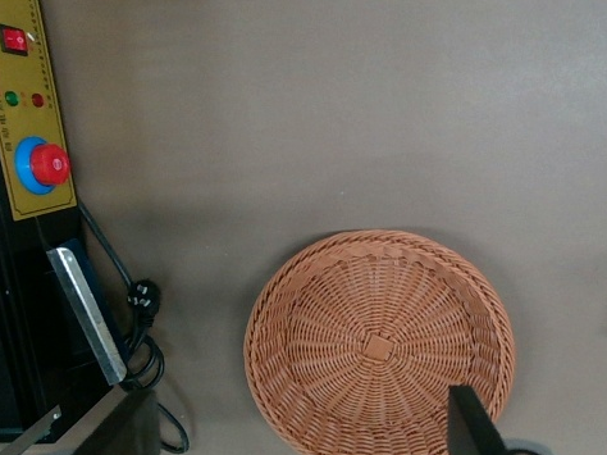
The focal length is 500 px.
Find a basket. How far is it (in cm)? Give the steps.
Position in the image: (377, 319)
Edge pixels: (280, 435), (475, 268)
Apparent span = √((475 − 280)² + (435 − 268)²) = 257 px
True span ≈ 28.8 cm
Distance from the camera = focal length × true span / apparent span = 500 × 28.8 / 257 = 56.0 cm
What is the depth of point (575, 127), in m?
0.53
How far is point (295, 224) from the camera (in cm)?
56.6
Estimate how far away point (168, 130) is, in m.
0.55
